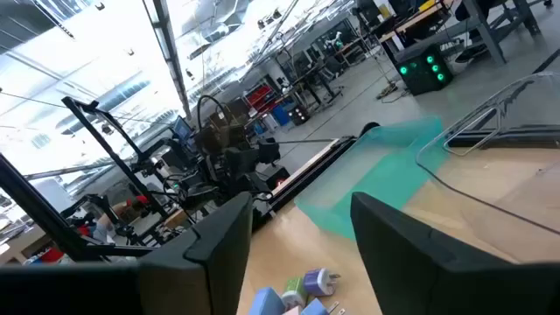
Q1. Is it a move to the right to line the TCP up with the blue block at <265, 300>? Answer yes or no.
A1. no

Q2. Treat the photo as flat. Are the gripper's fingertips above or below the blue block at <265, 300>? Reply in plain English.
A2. The gripper's fingertips appear above the blue block at <265, 300> in the photo.

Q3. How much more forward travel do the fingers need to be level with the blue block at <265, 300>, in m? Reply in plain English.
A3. 0.176 m ahead.

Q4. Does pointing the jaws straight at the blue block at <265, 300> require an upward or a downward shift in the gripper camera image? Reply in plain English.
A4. Go down.

